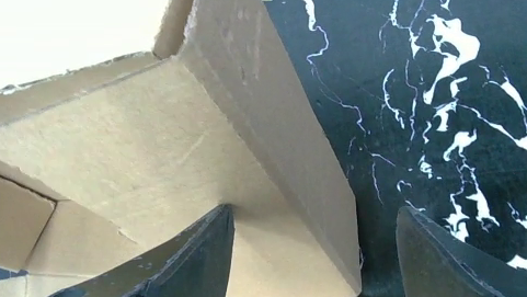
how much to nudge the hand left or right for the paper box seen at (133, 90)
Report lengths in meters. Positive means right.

-0.044

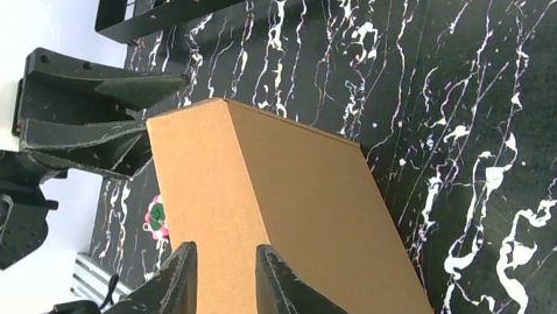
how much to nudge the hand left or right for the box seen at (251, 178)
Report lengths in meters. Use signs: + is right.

0.015

